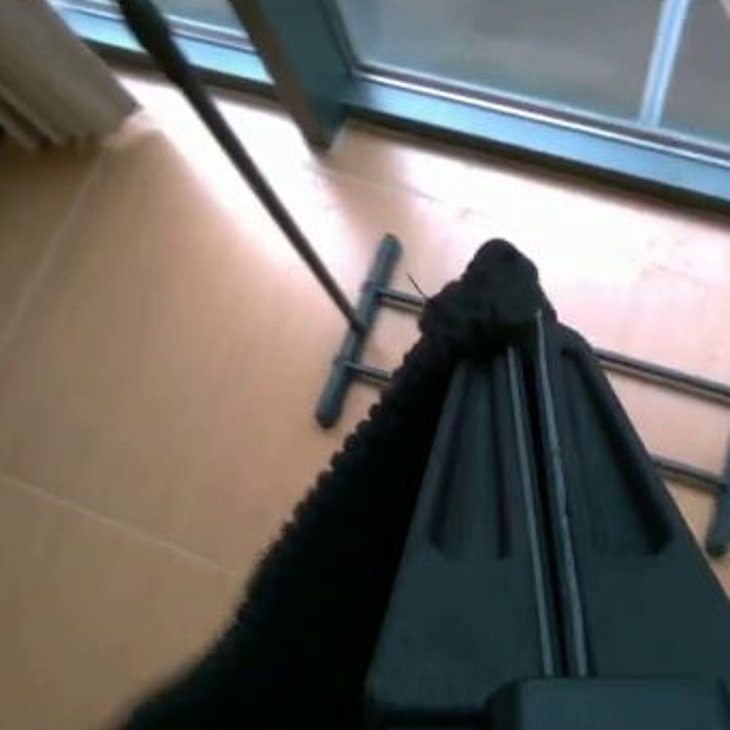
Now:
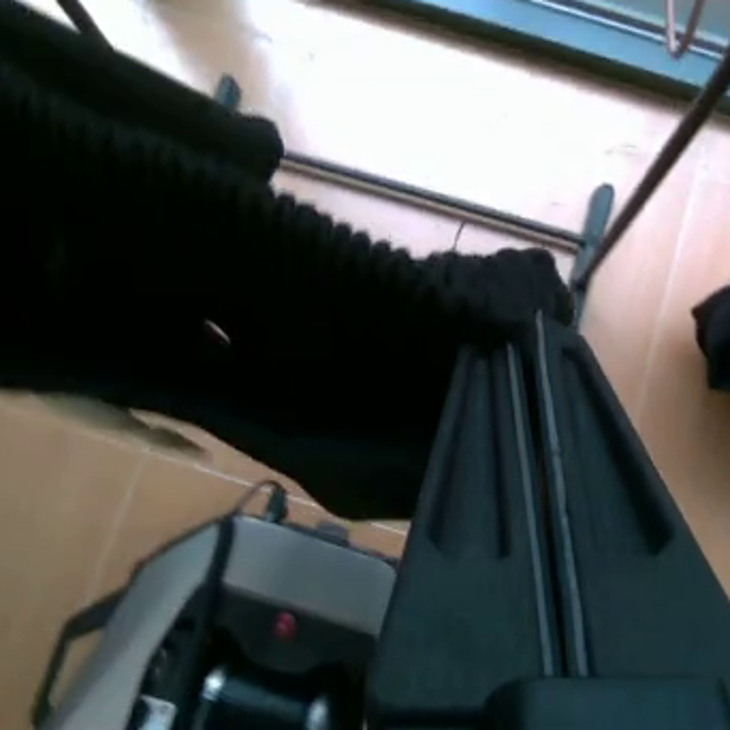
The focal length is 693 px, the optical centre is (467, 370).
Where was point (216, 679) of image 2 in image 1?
out of view
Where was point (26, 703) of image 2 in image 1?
out of view
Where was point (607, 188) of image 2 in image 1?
out of view
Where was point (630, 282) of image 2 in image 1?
out of view
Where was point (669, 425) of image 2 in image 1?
out of view
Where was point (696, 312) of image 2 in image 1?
out of view
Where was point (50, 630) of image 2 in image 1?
out of view
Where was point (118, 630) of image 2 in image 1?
out of view
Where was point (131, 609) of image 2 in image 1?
out of view
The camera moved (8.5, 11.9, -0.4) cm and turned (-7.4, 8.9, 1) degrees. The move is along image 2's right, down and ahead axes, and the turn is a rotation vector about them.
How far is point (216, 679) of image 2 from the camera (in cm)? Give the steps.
Match in image 1: out of view, so can't triangulate
Estimated depth ≈ 98.0 cm
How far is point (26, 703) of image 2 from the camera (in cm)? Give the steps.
Match in image 1: out of view, so can't triangulate
Estimated depth ≈ 115.0 cm
